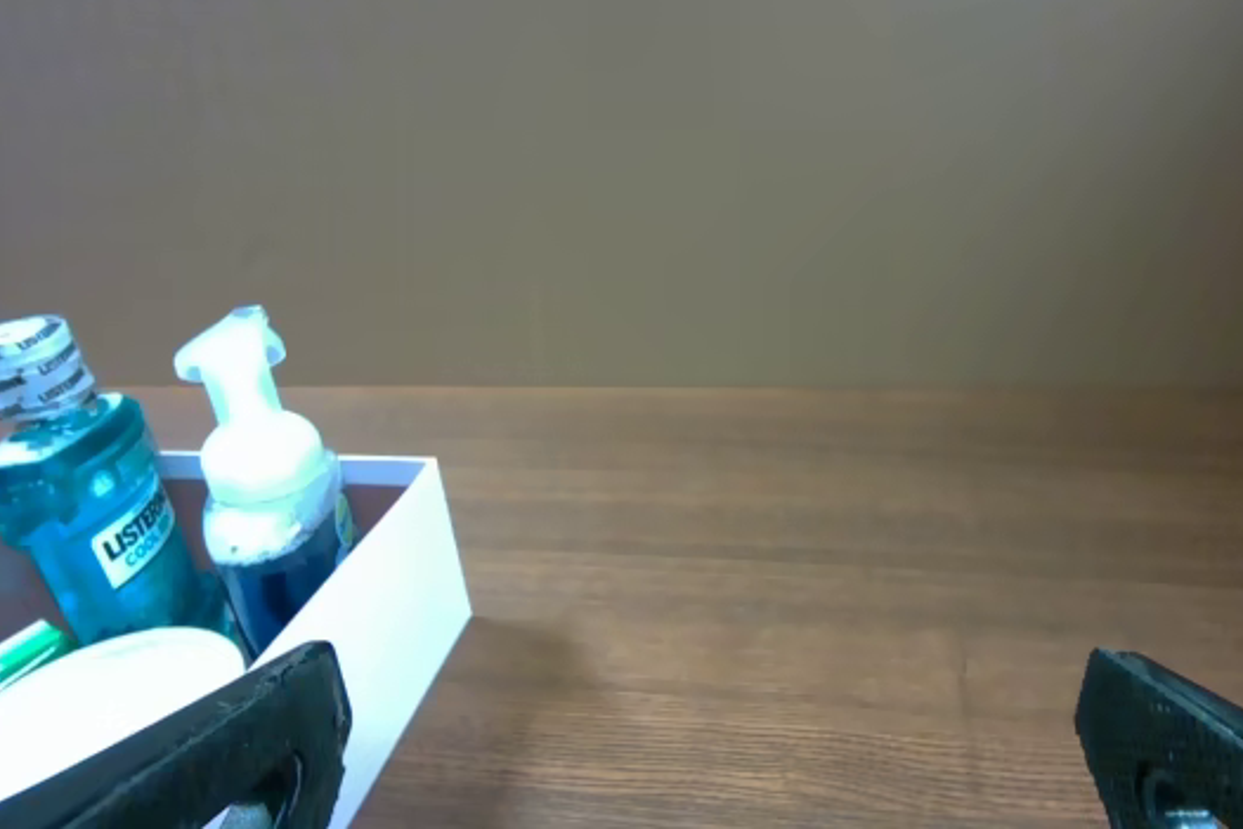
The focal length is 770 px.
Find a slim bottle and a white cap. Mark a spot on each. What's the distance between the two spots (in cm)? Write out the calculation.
Slim bottle: pixel (74, 499), depth: about 28.8 cm
White cap: pixel (263, 449), depth: about 29.3 cm
Gap across the image: about 7.2 cm
Depth gap = 29.3 - 28.8 = 0.5 cm
Distance = sqrt(gap across the image^2 + depth gap^2) = sqrt(7.2^2 + 0.5^2) = 7.2 cm
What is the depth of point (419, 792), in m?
0.299
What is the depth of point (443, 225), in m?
0.599
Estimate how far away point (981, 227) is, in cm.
57.0
